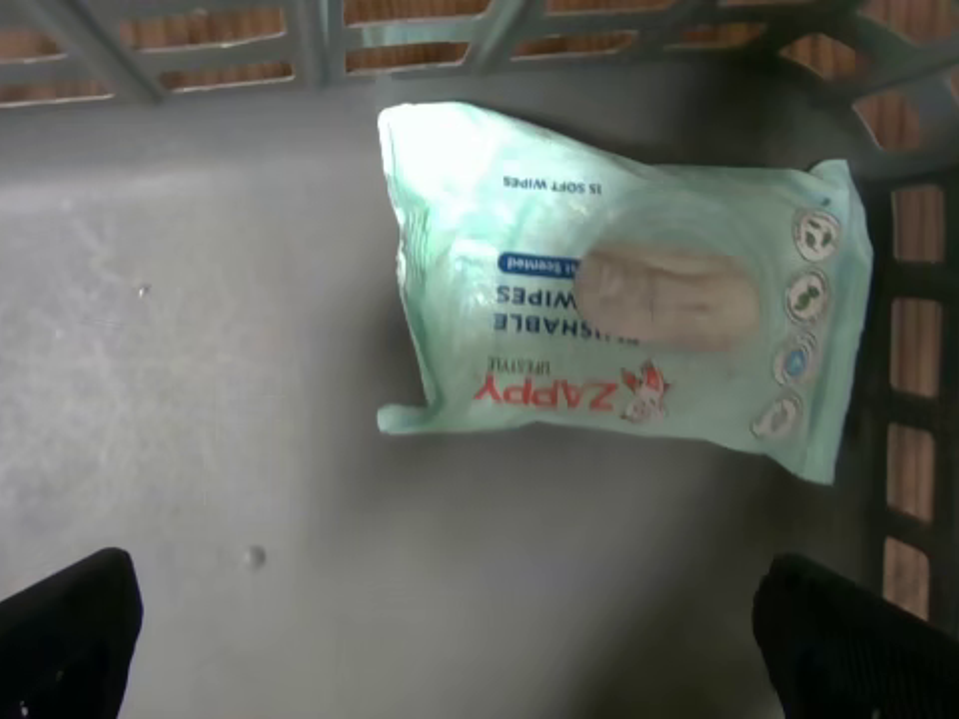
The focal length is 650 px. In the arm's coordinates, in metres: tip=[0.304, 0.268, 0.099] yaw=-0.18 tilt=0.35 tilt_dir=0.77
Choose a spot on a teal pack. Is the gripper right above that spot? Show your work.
Teal pack: at (512, 198)
Going straight down, the gripper lands at: (379, 438)
Error right in the picture ≈ 0.028 m
Error up in the picture ≈ 0.060 m
Picture right, in the arm's axes = (cos(yaw), sin(yaw)) = (cos(-0.18), sin(-0.18)) = (0.984, -0.179)
Picture up, in the arm's axes = (-sin(yaw), cos(yaw)) = (0.179, 0.984)
Move = error right * picture right + error up * picture up = 0.028 * (0.984, -0.179) + 0.060 * (0.179, 0.984) = (0.038, 0.054) m
New position = tip + move = (0.304, 0.268) + (0.038, 0.054) = (0.342, 0.322) m
Length of the move = sqrt(0.038^2 + 0.054^2) = 0.066 m
Lined up (within 0.02 m)? 0.066 >= 0.02, so no
